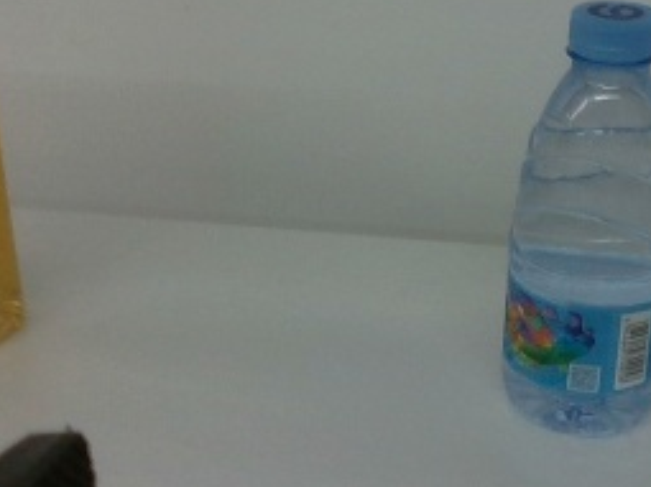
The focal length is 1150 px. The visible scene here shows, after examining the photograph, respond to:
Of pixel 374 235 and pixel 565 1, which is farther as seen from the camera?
pixel 374 235

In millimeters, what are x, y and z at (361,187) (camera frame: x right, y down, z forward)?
(21, -33, 683)

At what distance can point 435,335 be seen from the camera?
0.536 metres

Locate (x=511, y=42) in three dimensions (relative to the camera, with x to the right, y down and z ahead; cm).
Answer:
(10.2, -11.1, 62.7)

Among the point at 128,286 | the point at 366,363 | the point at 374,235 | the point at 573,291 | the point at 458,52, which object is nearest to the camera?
the point at 573,291

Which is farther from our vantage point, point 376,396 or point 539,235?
point 376,396

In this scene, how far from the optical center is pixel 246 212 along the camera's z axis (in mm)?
704

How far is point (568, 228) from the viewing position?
0.434 meters

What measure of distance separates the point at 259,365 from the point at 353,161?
0.199 meters

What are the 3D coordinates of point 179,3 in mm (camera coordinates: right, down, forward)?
(-81, -134, 651)

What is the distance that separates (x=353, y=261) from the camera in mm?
604

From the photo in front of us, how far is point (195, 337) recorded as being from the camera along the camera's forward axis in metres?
0.531

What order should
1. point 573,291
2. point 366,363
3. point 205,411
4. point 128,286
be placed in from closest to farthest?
point 573,291
point 205,411
point 366,363
point 128,286

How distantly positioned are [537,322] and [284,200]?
0.276 m

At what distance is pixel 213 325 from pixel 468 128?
202mm

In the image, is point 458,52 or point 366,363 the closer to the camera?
point 366,363

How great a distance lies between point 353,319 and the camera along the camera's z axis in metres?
0.548

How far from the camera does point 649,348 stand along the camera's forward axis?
1.466ft

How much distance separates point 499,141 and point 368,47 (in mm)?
92

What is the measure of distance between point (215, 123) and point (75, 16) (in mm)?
97

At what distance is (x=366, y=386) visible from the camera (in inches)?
19.57

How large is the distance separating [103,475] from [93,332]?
0.350 feet

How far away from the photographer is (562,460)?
450mm
